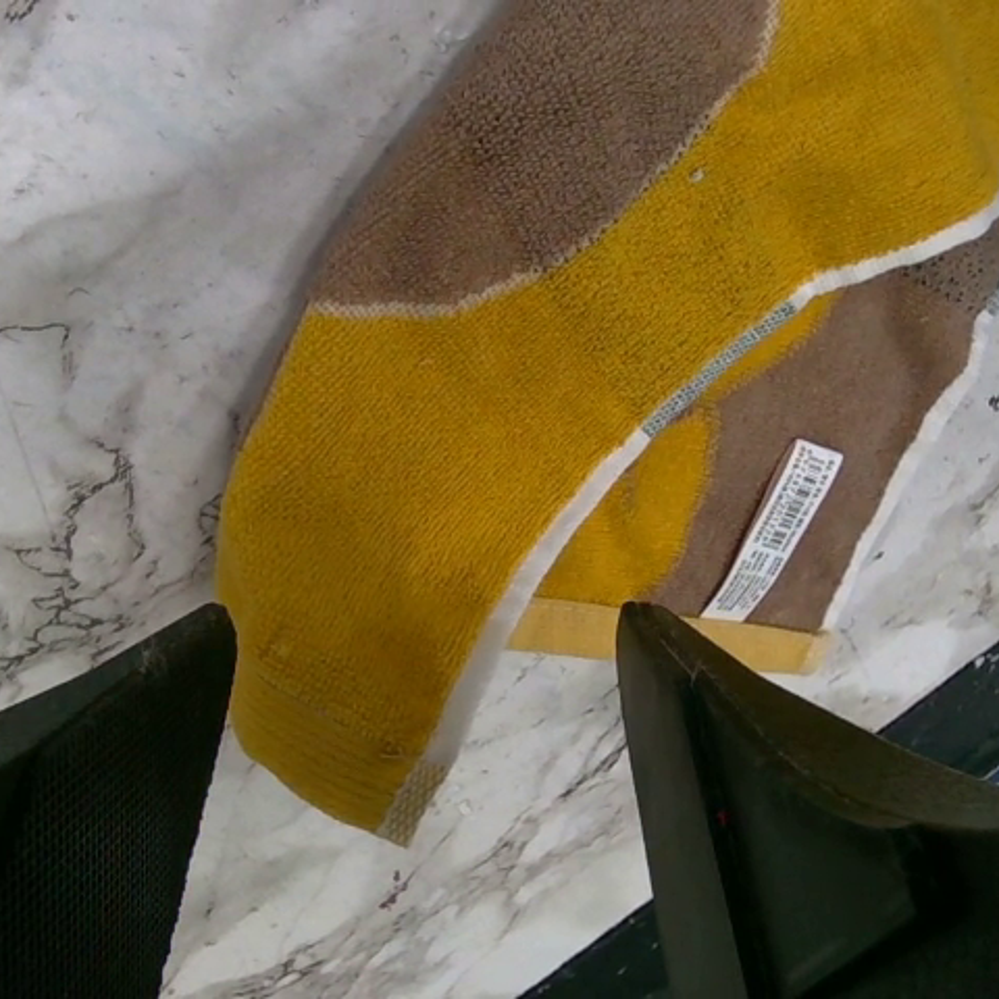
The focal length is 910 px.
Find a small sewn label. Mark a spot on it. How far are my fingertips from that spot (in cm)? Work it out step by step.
Where the fingertips would meet: at (424, 623), depth ≈ 14.9 cm
Small sewn label: at (812, 463), depth ≈ 23.3 cm
Forward = object depth − fingertip depth = 23.3 − 14.9 = 8.4 cm
Right of the fingertips ≈ 9.6 cm
Down from the fingertips ≈ -3.1 cm
Distance = √(forward² + right² + down²) = √(8.4² + 9.6² + (-3.1)²) = 13.1 cm
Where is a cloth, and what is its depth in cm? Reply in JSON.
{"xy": [646, 269], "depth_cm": 18.7}
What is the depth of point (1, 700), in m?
0.19
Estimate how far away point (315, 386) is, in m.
0.17
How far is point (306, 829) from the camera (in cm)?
23.8
